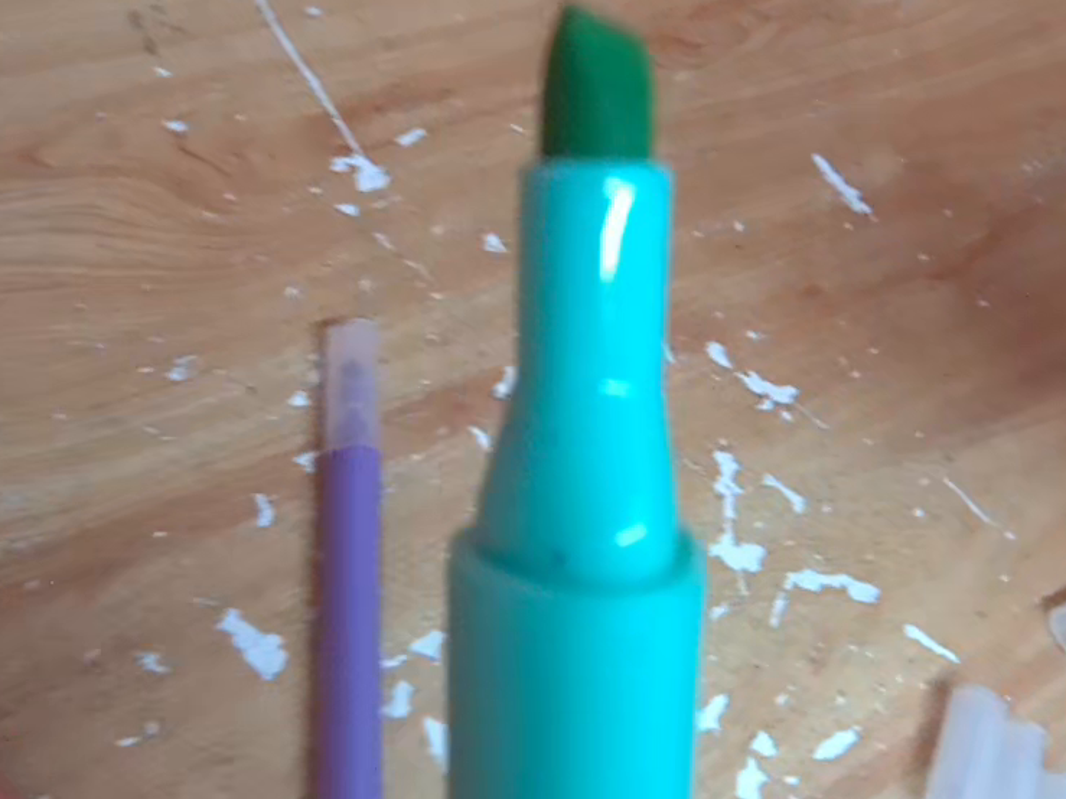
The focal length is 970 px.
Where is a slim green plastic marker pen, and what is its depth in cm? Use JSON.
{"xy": [582, 436], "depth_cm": 4.9}
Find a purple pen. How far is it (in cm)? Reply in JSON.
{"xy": [352, 472], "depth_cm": 25.9}
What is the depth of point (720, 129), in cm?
35.2
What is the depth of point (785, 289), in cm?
33.5
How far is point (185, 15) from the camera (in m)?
0.307
